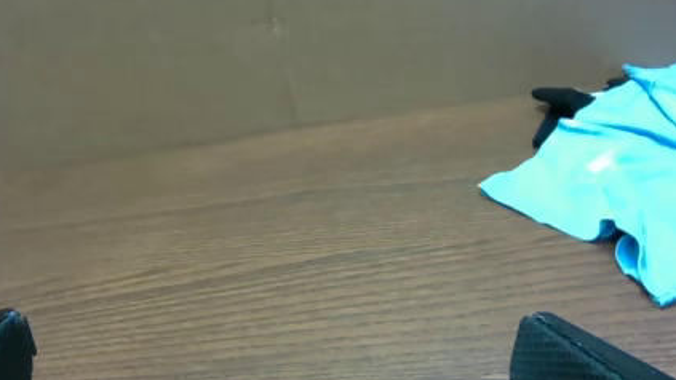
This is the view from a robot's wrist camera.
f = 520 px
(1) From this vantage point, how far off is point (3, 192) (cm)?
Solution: Depth: 64.1cm.
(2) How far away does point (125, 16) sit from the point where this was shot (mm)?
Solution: Depth: 568mm.
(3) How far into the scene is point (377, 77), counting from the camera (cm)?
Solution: Roughly 60.6cm.
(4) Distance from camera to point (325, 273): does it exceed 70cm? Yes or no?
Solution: No.
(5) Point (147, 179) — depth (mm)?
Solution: It's about 600mm away.
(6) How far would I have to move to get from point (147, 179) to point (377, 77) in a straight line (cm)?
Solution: About 29.8cm, straight-line.
